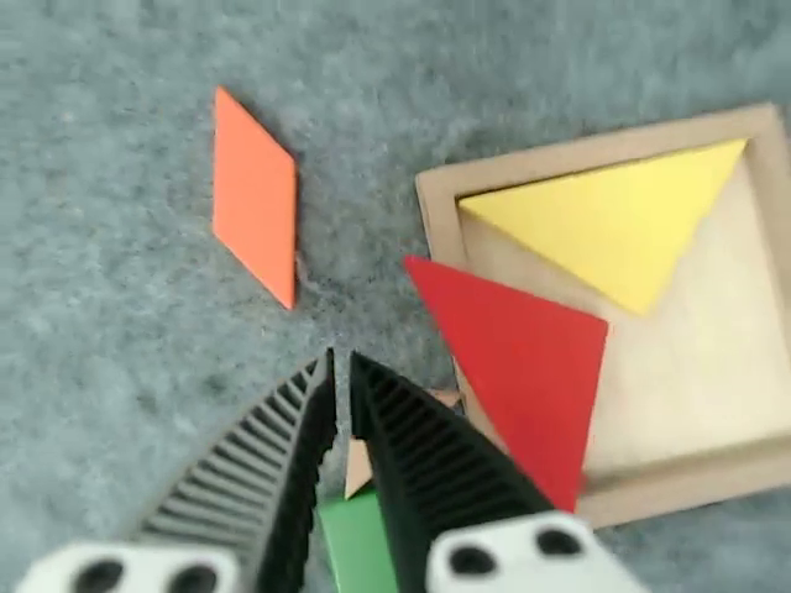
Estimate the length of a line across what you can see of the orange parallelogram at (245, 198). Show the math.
Real size ≈ 2.5 cm
Endpoints: (213, 198), (298, 198)
Size in the image = 298 - 213 = 85 px
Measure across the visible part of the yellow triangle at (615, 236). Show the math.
Real size ≈ 4.1 cm
Endpoints: (601, 168), (632, 310)
Size in the image = sqrt((632 - 601)^2 + (310 - 168)^2) = 145 px
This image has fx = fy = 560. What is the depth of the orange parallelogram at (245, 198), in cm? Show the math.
Distance from the camera = focal length * real size / size in the image = 560 * 2.5 / 85 = 16.5 cm
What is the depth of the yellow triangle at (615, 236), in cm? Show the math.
Distance from the camera = focal length * real size / size in the image = 560 * 4.1 / 145 = 15.8 cm
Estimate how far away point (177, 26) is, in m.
0.171
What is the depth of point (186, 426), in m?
0.174
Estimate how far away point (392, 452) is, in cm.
9.8
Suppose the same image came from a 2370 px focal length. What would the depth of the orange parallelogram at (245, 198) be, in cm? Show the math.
Distance from the camera = focal length * real size / size in the image = 2370 * 2.5 / 85 = 69.7 cm
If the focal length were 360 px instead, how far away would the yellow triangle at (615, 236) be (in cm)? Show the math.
Distance from the camera = focal length * real size / size in the image = 360 * 4.1 / 145 = 10.2 cm
